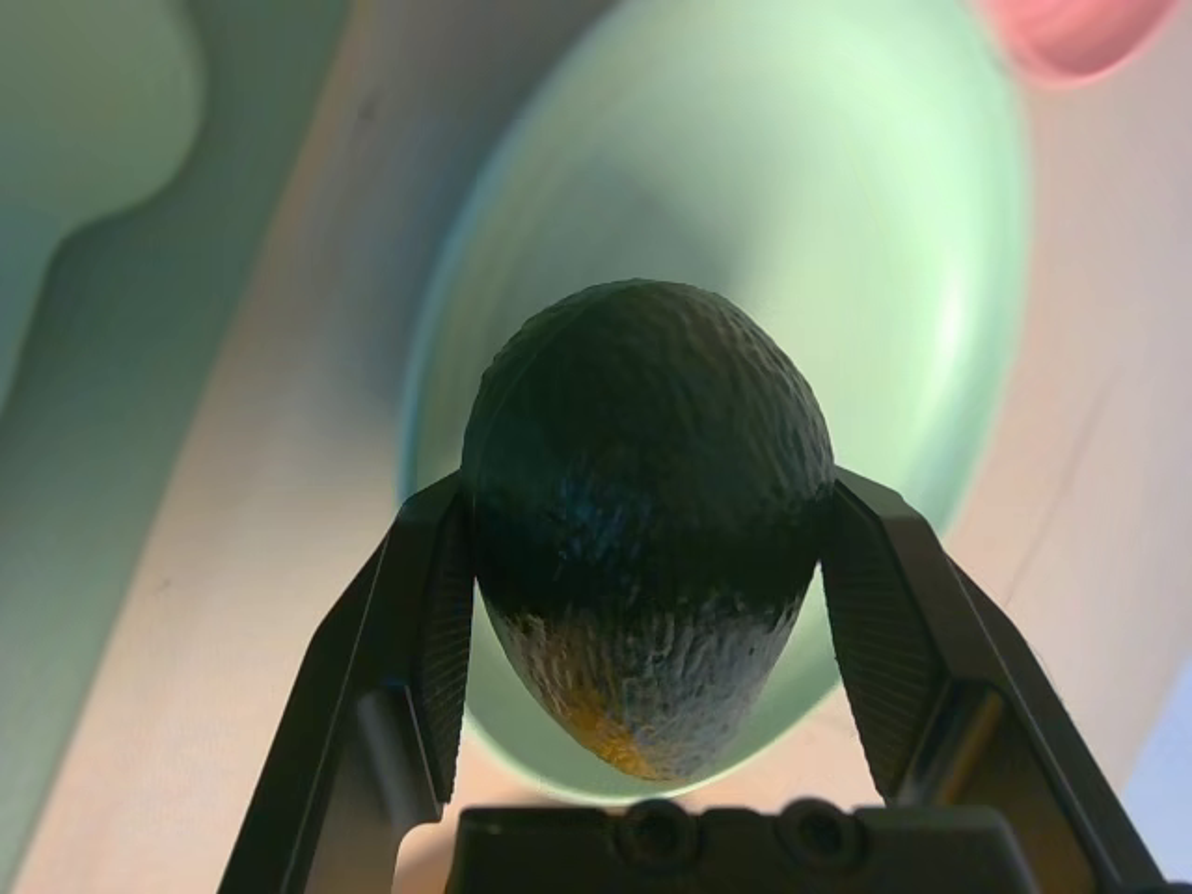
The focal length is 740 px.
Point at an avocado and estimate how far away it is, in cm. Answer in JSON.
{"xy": [647, 475], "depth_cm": 9.3}
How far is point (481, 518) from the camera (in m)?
0.105
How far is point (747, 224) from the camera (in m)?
0.164
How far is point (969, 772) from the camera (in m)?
0.083
